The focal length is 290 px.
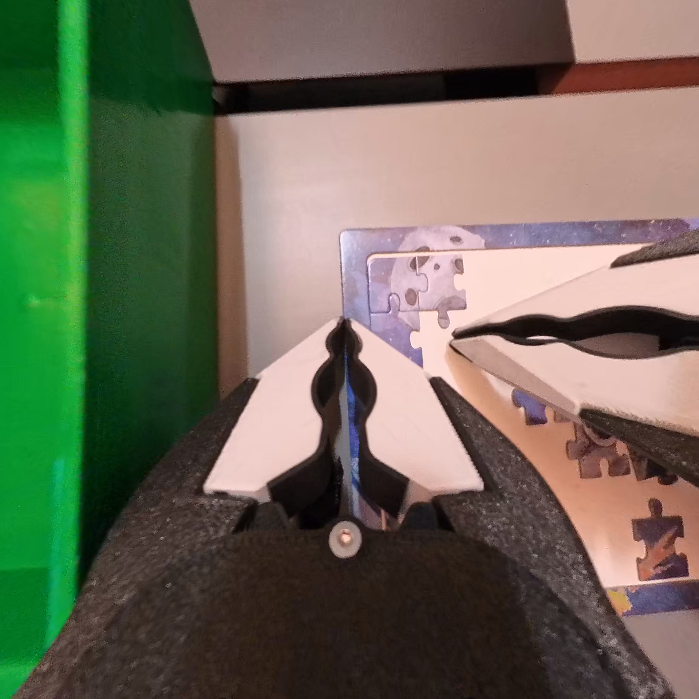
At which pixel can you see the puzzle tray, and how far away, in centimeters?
[567, 233], 16.9 centimeters

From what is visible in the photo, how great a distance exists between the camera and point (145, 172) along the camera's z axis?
0.278ft

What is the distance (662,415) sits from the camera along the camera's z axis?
8.2 centimetres

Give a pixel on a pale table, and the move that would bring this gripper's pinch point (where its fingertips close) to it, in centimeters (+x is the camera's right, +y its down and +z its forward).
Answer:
(416, 170), offset (3.9, -8.9, 1.6)

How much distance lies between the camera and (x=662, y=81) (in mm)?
190

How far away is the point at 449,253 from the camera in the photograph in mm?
166

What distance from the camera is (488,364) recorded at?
0.431 ft

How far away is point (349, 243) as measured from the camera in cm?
16.4

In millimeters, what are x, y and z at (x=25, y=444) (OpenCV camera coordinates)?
(-164, 48, 148)

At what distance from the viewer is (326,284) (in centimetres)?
16.2

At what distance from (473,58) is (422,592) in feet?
0.840

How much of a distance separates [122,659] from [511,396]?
0.171 metres

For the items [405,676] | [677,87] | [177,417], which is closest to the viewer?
[405,676]

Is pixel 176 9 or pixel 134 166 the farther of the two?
pixel 176 9

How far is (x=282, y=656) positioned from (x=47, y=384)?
185mm

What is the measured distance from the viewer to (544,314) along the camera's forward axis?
116 mm

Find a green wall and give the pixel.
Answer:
(106,264)

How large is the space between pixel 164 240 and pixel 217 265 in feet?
0.220

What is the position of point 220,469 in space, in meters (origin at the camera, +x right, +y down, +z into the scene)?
(-0.029, 0.028, 0.067)

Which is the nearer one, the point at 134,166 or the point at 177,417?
the point at 134,166
